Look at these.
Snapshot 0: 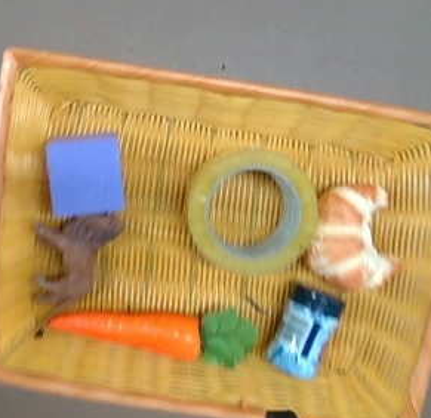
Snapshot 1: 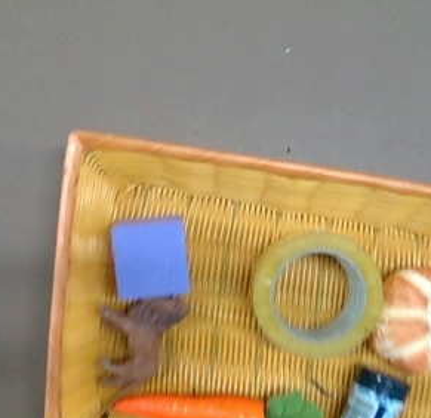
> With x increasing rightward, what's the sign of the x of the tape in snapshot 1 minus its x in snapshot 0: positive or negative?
positive
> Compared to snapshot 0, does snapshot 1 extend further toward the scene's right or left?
left
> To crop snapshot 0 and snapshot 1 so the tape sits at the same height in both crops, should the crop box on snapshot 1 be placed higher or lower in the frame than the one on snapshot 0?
lower
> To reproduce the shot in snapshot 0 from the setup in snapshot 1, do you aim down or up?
down
